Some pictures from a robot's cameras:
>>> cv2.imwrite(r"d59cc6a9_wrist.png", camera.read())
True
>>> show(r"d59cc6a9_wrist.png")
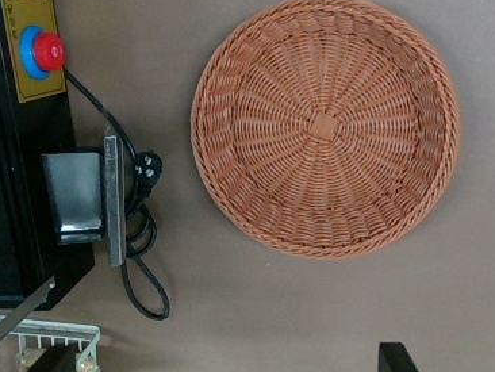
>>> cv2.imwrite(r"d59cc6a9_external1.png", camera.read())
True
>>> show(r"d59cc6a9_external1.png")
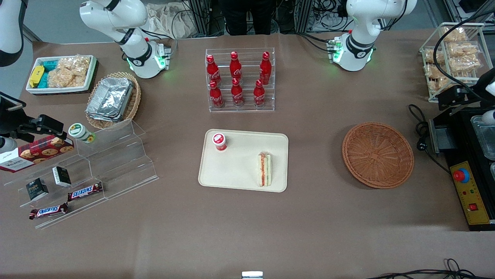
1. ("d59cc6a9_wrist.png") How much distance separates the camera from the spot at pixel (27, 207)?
about 57.8 cm
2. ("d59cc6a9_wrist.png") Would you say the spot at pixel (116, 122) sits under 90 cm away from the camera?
yes
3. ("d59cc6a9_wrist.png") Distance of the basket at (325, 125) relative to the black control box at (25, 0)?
about 34.4 cm
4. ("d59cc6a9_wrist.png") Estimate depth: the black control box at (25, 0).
about 54.9 cm
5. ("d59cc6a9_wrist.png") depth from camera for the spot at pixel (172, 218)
about 68.1 cm
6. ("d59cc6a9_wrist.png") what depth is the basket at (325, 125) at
about 59.9 cm
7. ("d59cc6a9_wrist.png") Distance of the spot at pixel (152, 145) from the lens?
about 65.6 cm
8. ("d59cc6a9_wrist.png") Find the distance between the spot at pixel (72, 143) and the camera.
about 66.3 cm
